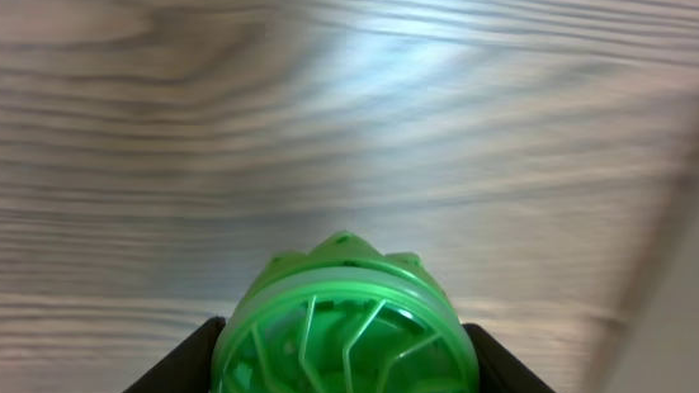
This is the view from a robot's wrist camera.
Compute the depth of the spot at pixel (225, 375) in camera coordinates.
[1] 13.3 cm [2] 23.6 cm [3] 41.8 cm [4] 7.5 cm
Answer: 4
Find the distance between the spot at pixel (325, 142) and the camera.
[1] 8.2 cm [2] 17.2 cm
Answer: 2
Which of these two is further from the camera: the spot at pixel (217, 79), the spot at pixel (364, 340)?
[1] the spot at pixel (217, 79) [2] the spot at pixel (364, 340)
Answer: 1
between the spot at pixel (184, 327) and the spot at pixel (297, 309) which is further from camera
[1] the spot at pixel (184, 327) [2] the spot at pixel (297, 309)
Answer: 1
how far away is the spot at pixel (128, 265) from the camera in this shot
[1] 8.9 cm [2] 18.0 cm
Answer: 2
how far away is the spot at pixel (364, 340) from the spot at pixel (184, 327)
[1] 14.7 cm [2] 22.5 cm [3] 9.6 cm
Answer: 1
